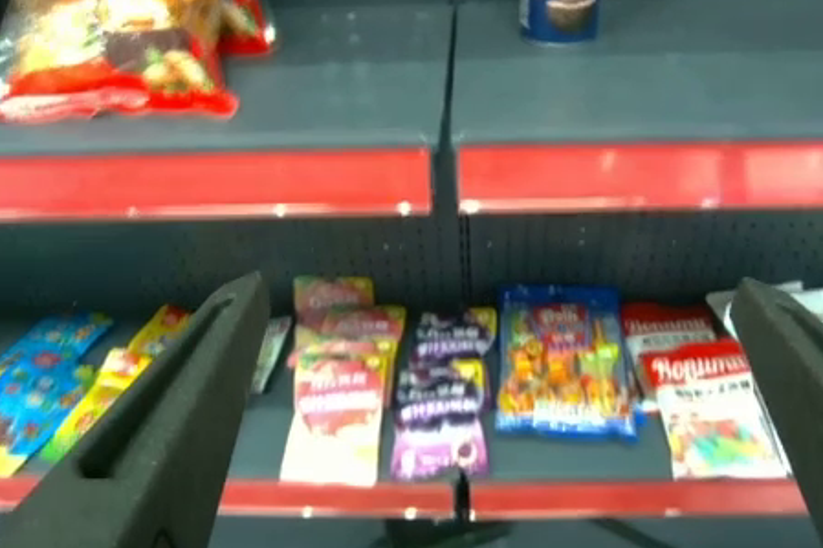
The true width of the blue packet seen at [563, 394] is 14.8 centimetres.
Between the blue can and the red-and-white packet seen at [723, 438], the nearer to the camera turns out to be the blue can.
